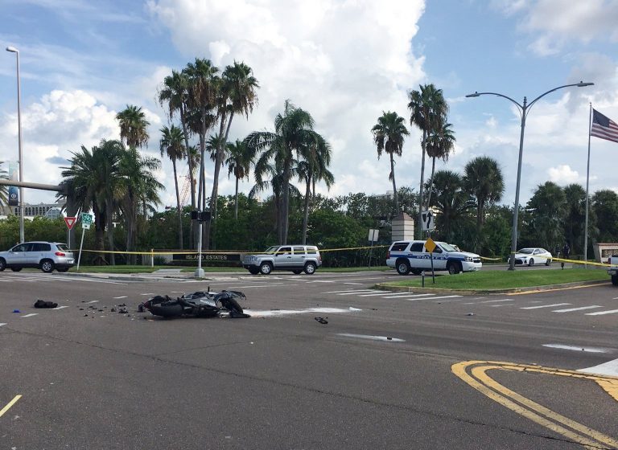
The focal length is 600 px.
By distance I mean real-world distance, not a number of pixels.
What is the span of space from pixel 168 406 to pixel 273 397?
3.60ft

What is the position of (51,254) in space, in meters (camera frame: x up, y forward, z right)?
(-1.54, 31.25, -13.49)

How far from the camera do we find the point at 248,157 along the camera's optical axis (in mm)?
42594

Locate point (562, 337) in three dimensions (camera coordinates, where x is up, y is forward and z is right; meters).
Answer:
(-2.08, 10.99, 4.66)

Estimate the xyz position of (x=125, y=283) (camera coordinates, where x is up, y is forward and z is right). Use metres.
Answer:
(-2.36, 24.14, -7.40)

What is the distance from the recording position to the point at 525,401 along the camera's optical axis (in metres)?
6.27

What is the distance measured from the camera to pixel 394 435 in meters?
5.15

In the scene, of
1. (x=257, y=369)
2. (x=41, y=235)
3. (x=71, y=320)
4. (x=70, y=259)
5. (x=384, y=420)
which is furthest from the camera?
(x=41, y=235)

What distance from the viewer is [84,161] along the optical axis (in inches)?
1747

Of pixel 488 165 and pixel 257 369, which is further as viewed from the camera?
pixel 488 165

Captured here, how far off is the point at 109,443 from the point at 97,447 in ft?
0.33

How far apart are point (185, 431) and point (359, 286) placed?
63.1ft

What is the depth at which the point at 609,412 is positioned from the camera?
588cm

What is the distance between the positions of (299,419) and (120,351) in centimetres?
426

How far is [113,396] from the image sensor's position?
20.8 feet

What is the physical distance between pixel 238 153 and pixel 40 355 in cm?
4967

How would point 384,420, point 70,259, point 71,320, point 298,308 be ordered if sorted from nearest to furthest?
point 384,420 < point 71,320 < point 298,308 < point 70,259

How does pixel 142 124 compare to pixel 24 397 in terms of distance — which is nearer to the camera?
pixel 24 397

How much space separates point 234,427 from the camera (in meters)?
5.35

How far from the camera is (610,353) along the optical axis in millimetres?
9328

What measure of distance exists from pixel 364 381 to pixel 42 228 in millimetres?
57753

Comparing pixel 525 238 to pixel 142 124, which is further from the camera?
pixel 525 238

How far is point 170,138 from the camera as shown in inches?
2149
